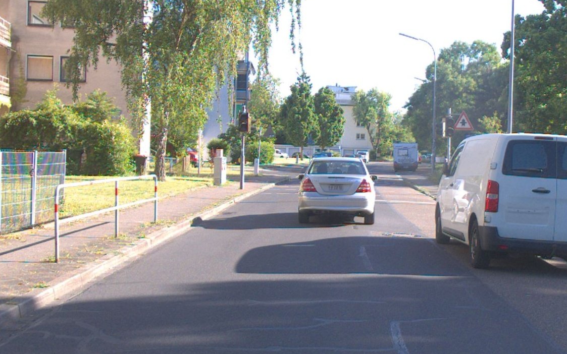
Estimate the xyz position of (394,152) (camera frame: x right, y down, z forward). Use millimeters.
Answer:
(10268, -2210, 75297)

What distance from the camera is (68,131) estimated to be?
120 ft

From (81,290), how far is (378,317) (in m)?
3.82

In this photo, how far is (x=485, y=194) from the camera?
11.2 metres

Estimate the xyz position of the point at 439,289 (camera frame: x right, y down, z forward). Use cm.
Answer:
(181, 126, 945)

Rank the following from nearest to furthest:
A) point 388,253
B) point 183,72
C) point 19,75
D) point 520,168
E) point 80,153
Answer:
point 520,168 < point 388,253 < point 183,72 < point 80,153 < point 19,75

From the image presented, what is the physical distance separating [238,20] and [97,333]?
73.1 ft

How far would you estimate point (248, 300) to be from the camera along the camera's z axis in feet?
28.6

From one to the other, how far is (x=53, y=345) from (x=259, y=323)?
1768 mm

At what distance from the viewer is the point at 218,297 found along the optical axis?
344 inches

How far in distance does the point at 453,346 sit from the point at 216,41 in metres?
22.3

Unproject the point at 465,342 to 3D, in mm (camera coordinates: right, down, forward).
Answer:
(1495, 1304, 6673)

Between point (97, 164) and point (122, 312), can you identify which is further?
point (97, 164)

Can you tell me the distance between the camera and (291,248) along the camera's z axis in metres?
13.3

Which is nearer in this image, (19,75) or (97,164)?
(97,164)

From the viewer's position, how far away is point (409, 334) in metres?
7.05

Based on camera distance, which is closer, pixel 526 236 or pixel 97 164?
pixel 526 236

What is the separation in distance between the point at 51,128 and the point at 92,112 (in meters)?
3.17

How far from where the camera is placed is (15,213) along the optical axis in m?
15.6

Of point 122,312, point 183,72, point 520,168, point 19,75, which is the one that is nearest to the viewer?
point 122,312

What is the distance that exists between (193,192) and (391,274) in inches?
729

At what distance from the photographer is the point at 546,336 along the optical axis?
712 centimetres

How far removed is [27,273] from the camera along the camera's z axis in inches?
396
